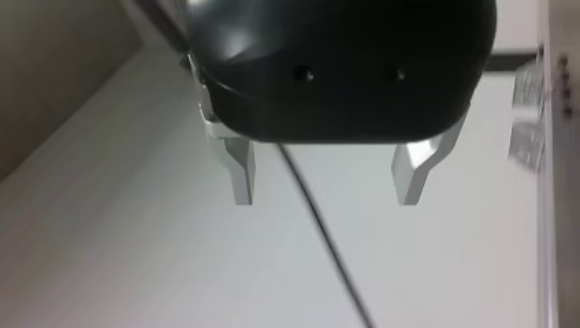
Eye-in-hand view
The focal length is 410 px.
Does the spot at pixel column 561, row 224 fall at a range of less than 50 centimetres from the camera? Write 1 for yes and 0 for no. 1
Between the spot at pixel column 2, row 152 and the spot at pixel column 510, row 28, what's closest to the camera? The spot at pixel column 510, row 28
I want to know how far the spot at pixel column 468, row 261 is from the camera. 36.9 centimetres
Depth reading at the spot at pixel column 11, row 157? 169.4 centimetres
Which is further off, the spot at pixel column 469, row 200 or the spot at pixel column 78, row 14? The spot at pixel column 78, row 14
